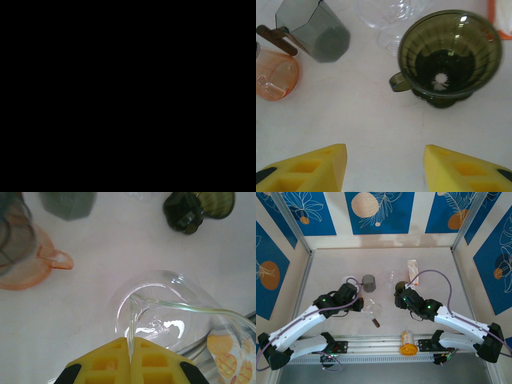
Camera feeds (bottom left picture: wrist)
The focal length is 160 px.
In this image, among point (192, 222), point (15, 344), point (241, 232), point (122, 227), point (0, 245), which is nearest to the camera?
point (0, 245)

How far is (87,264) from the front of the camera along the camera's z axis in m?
0.27

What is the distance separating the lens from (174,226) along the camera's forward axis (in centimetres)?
31.9

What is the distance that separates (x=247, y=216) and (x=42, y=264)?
505 millimetres

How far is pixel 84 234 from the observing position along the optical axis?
26.8 cm

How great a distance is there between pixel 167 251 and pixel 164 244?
0.01 m

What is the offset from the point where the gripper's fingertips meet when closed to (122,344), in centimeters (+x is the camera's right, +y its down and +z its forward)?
(-0.4, -0.5, -1.2)

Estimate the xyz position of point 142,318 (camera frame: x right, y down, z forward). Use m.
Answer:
(0.025, 0.055, 0.287)

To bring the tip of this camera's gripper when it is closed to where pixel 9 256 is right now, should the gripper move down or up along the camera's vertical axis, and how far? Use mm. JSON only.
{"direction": "up", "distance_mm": 65}

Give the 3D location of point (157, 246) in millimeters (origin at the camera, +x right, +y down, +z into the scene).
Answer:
(58, -82, 314)

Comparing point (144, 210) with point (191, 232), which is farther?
point (191, 232)

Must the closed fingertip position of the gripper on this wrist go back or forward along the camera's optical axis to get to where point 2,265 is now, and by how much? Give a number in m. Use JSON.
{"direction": "forward", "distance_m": 0.054}

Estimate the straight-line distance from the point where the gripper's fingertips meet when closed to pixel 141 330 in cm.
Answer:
19.8

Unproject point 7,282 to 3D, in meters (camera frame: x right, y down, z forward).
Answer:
(-0.173, -0.007, 0.222)

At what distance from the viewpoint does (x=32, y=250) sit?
0.16 metres

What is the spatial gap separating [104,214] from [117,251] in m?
0.07

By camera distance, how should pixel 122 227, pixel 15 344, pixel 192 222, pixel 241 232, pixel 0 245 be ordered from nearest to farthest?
pixel 0 245
pixel 15 344
pixel 122 227
pixel 192 222
pixel 241 232

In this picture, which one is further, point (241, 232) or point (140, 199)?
point (241, 232)

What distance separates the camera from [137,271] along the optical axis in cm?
29.6

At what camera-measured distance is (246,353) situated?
0.949 feet

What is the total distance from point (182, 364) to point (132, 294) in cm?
22.7

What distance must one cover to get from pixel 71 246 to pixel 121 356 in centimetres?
23.2

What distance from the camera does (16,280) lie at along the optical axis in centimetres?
22.5

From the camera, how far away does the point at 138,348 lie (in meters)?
0.08

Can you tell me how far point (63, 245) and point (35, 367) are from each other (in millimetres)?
192

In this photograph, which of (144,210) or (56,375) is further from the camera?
(144,210)

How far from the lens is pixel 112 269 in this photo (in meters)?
0.28
